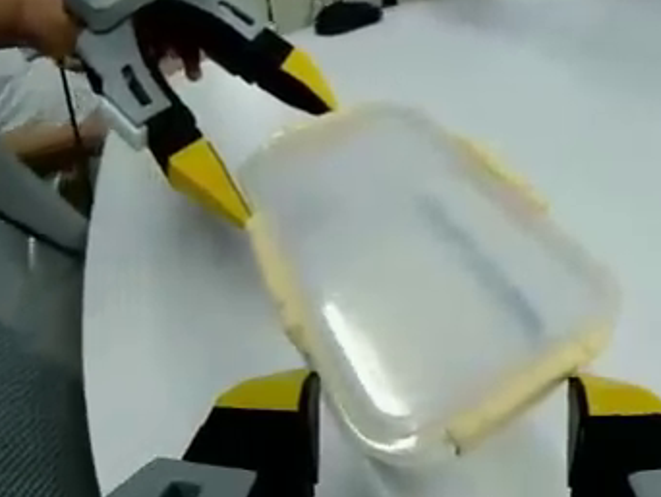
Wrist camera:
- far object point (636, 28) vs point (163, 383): Point (636, 28).
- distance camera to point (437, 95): 353 millimeters.
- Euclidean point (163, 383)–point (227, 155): 206 millimeters.
